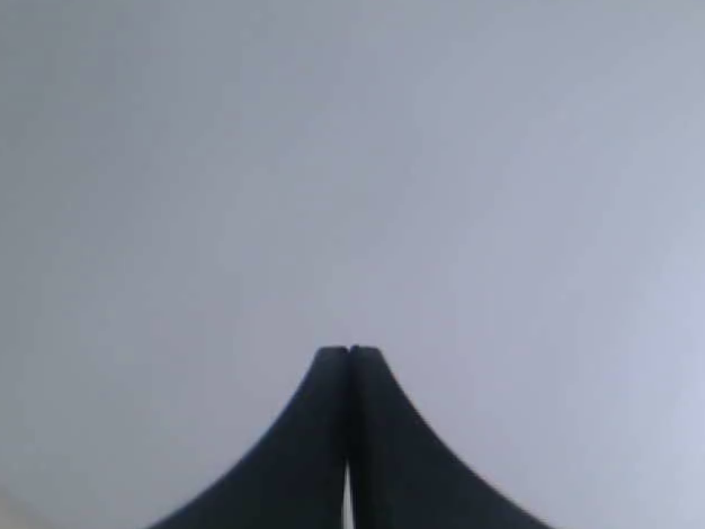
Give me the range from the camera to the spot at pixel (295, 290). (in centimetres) 42.8
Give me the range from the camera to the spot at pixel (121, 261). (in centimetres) 43.3
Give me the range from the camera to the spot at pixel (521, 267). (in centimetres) 41.2
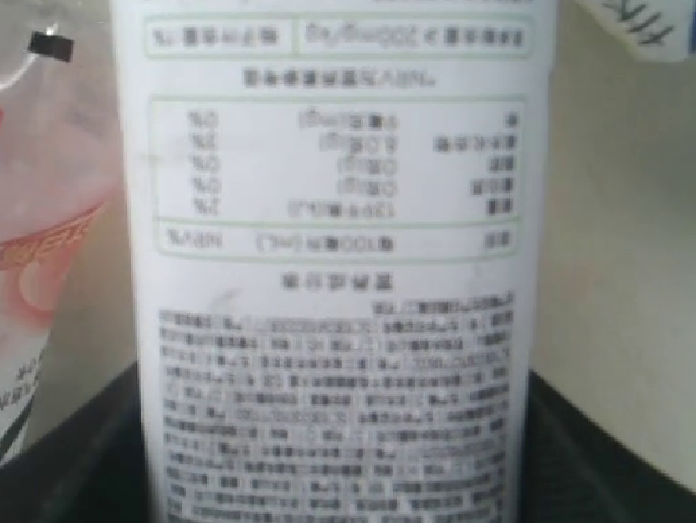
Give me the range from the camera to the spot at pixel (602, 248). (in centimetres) 18.0
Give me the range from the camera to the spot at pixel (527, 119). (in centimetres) 7.9
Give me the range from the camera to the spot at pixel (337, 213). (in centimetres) 7.6
